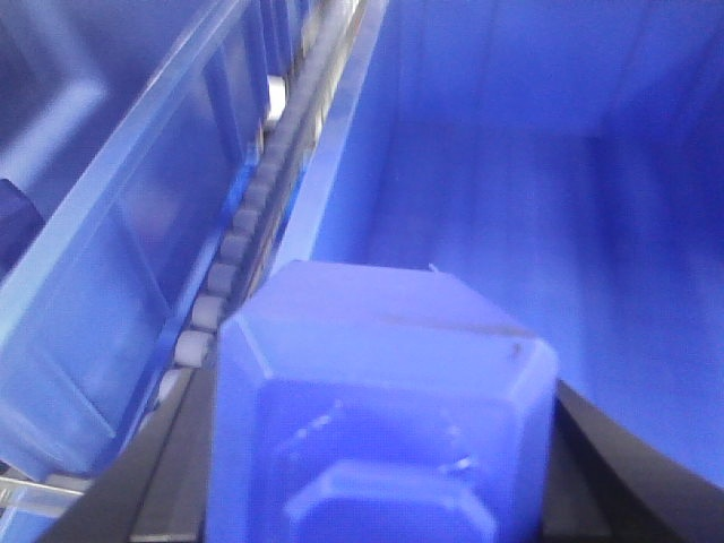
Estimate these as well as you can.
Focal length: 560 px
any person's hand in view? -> No, no hand visible.
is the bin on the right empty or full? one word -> Empty
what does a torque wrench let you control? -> How tightly a fastener is turned.
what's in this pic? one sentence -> A blue, faceted gripper part in the foreground over blue plastic bins, with a row of small white rollers running between them.
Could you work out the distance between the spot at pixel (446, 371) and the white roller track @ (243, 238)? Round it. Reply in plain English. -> About 46cm.
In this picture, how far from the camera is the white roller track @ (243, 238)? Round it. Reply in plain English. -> Somewhere near 52cm.
